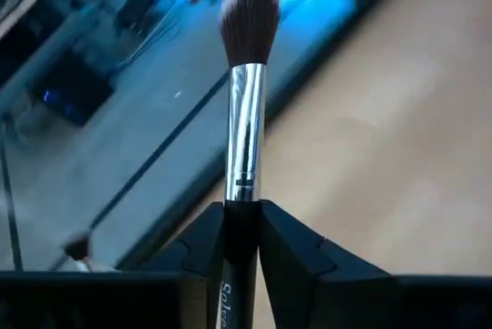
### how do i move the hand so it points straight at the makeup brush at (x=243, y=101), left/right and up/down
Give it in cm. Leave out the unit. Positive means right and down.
[+0.0, -4.3]

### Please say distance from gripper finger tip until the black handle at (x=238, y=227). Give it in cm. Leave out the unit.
1.5

